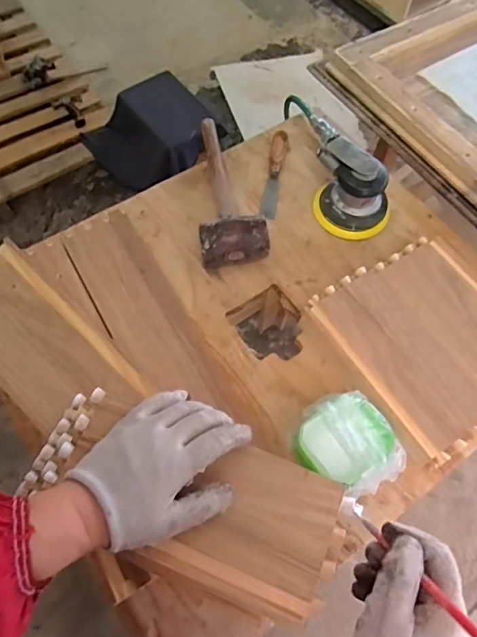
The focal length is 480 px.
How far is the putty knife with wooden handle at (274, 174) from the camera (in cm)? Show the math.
Edges: (283, 130), (266, 219)
Real size ≈ 14.4 cm
Size in pixels = √((283 - 266)² + (219 - 130)²) = 91 px
Depth = focal length × real size / size in pixels = 480 × 14.4 / 91 = 76.0 cm
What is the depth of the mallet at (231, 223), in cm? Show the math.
Edges: (210, 118), (227, 266)
Real size ≈ 22.2 cm
Size in pixels = √((227 - 210)² + (266 - 118)²) = 149 px
Depth = focal length × real size / size in pixels = 480 × 22.2 / 149 = 71.5 cm
